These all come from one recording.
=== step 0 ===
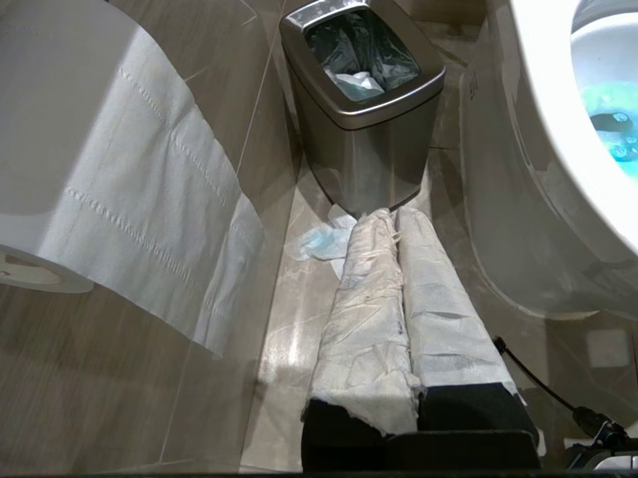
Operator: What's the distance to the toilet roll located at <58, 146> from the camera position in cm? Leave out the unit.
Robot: 15.8
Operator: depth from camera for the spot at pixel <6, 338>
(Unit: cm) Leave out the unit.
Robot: 24.7
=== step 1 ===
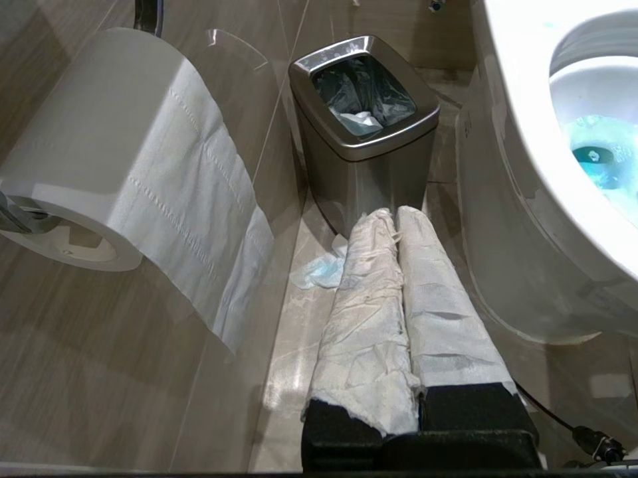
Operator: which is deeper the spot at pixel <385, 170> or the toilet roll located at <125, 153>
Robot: spot at pixel <385, 170>
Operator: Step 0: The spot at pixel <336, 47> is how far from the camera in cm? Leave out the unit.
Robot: 68.8
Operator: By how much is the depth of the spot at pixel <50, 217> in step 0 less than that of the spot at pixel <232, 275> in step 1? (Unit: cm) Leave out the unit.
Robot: 15.9
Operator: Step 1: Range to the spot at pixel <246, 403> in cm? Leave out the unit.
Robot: 64.6
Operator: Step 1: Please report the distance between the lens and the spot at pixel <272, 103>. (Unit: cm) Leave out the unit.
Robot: 66.1
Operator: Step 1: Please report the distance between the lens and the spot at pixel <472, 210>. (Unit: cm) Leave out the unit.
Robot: 80.0
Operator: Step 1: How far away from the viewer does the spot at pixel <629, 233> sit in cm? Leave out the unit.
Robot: 35.7
